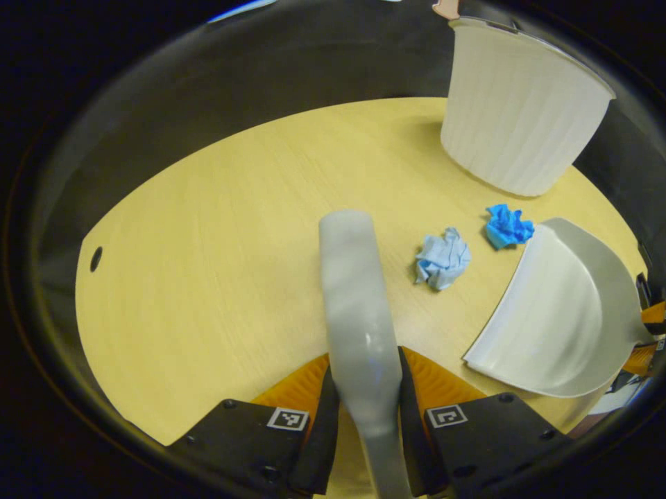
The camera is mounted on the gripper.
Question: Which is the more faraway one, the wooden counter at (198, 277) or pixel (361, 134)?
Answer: pixel (361, 134)

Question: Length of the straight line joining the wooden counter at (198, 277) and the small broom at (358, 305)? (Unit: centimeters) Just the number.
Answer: 17.4

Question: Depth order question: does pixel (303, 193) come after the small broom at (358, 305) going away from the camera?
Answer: Yes

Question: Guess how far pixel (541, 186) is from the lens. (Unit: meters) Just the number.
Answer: 0.178

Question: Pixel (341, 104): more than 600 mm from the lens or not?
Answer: No

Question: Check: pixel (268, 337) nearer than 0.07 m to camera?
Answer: No

